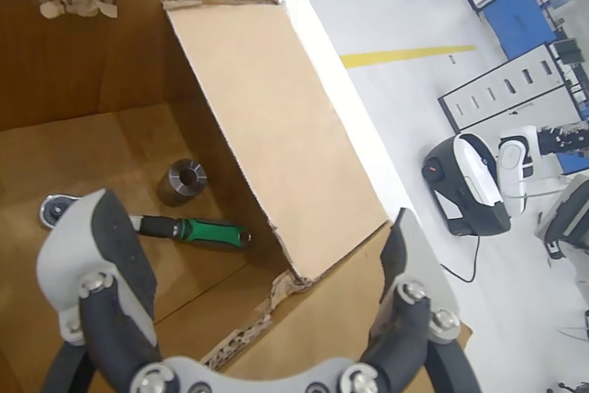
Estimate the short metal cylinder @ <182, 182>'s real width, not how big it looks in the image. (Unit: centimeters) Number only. 3.8
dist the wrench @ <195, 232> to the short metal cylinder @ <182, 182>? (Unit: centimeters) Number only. 5.6
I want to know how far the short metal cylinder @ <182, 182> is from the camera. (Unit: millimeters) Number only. 274
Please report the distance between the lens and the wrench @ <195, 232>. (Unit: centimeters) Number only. 29.5
